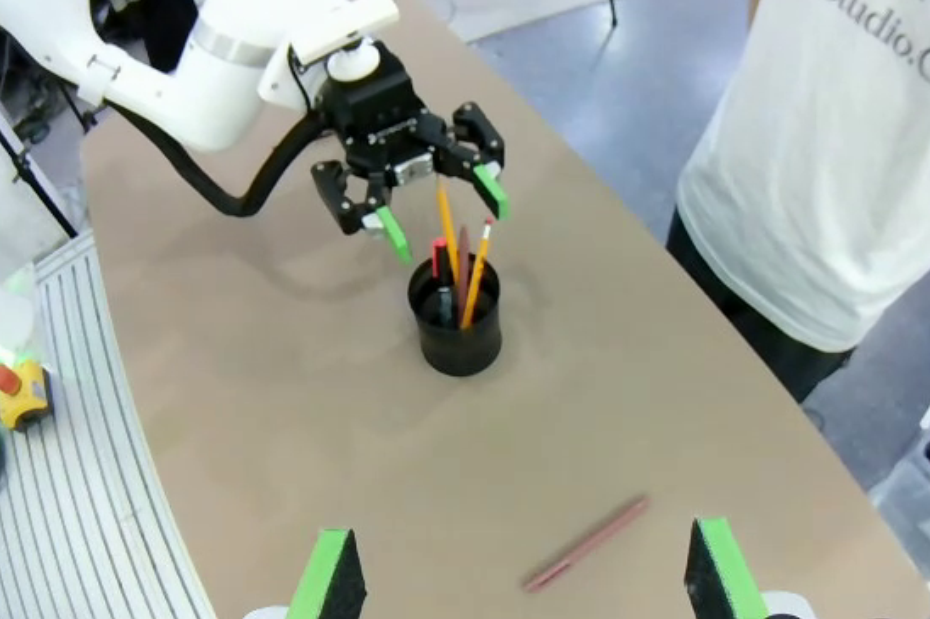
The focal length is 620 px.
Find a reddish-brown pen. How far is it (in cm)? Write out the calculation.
Pixel: (582, 545)
Edge pixels: (526, 589), (649, 497)
Size in pixels = √((649 - 526)² + (589 - 497)²) = 154 px
Real size ≈ 13.9 cm
Distance = focal length · real size / size in pixels = 620 · 13.9 / 154 = 56.0 cm
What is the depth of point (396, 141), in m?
0.448
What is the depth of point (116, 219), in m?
0.702
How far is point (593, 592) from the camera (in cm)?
52.1
